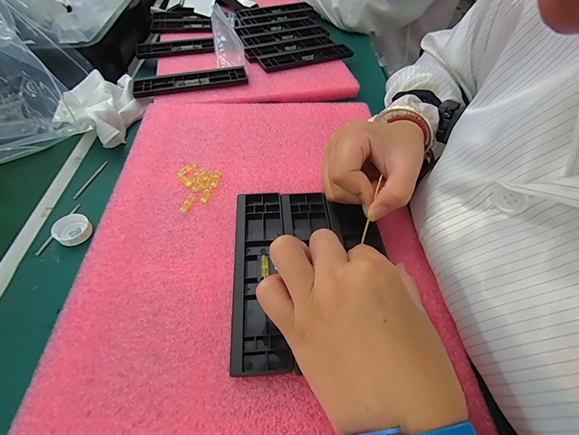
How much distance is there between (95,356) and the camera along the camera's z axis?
0.203 meters

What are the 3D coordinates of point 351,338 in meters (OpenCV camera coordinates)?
(0.031, 0.061, 0.146)

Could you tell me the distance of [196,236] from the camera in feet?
0.874

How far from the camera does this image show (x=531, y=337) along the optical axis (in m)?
0.159

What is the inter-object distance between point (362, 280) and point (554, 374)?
108 millimetres

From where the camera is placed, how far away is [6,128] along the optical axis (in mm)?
378

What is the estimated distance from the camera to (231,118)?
1.236 feet

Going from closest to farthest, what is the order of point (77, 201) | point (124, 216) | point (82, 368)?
point (82, 368) < point (124, 216) < point (77, 201)

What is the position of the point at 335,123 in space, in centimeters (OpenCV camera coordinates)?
(6.0, -12.1, 37.6)

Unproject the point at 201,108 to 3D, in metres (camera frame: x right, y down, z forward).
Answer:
(-0.117, -0.146, 0.388)

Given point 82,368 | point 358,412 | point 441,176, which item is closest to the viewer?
point 358,412

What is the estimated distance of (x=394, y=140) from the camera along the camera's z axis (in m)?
0.249

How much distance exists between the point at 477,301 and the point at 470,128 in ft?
0.461

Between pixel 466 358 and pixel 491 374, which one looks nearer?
pixel 491 374

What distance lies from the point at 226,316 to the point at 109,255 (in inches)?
4.70

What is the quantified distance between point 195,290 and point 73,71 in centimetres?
37.2

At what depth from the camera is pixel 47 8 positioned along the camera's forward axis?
22.39 inches

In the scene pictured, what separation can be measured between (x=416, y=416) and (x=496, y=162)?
16.5 centimetres

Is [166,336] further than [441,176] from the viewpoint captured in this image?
No

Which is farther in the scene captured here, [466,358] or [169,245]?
[169,245]

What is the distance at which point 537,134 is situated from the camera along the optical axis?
177 millimetres

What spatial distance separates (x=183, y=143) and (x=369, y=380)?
0.312 meters

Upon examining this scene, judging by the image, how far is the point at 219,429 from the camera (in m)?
0.178
